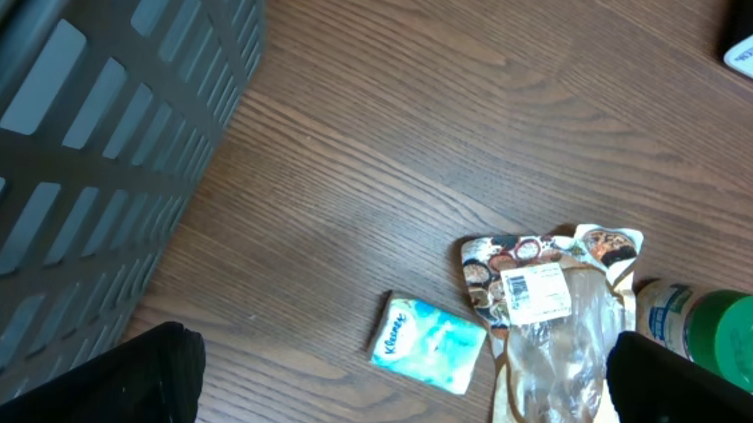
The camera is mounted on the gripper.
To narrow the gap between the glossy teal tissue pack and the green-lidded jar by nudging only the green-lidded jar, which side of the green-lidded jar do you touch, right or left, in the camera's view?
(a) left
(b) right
b

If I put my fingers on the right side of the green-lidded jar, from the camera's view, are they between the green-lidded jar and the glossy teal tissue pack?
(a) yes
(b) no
b

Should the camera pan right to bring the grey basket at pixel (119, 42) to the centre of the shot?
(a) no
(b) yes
a

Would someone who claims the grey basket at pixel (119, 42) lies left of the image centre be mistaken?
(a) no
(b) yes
a

